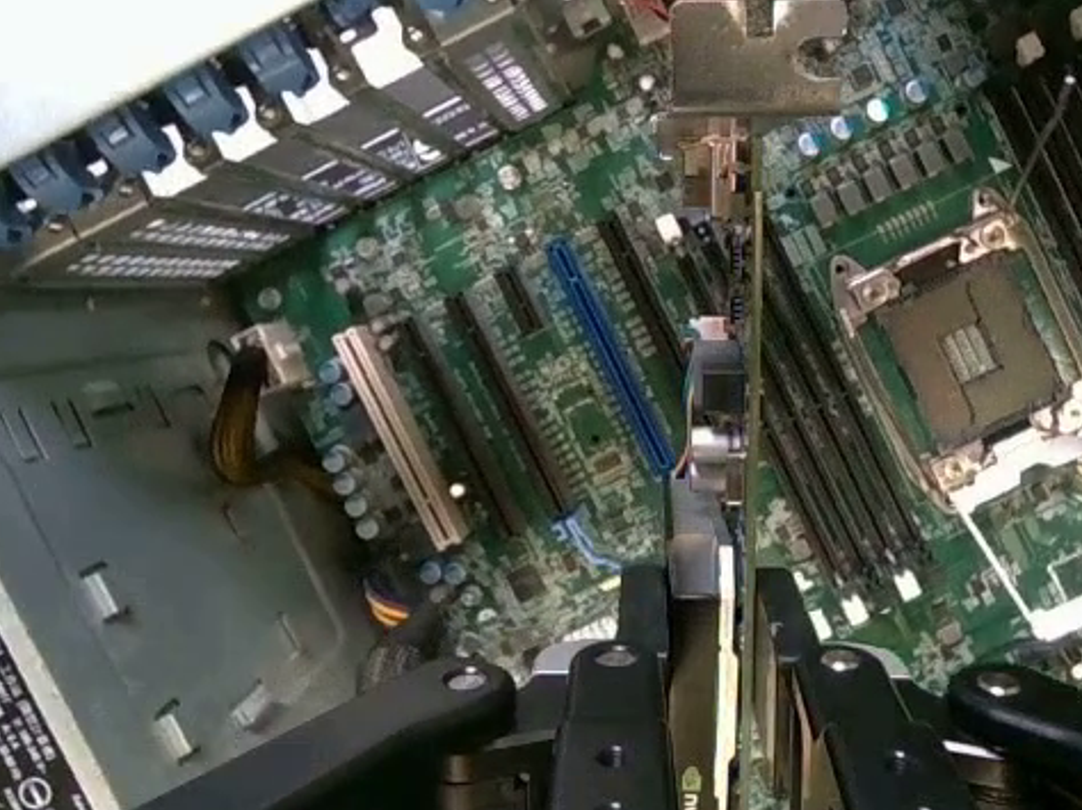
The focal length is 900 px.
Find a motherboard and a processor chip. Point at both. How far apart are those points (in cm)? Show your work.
Motherboard: pixel (982, 302), depth ≈ 31.8 cm
Processor chip: pixel (975, 361), depth ≈ 32.0 cm
Difference across the image ≈ 2.1 cm
Depth difference = 32.0 − 31.8 = 0.2 cm
Total distance = √(difference across the image² + depth difference²) = √(2.1² + 0.2²) = 2.1 cm
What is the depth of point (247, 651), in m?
0.258
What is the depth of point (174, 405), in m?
0.279
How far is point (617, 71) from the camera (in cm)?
32.0
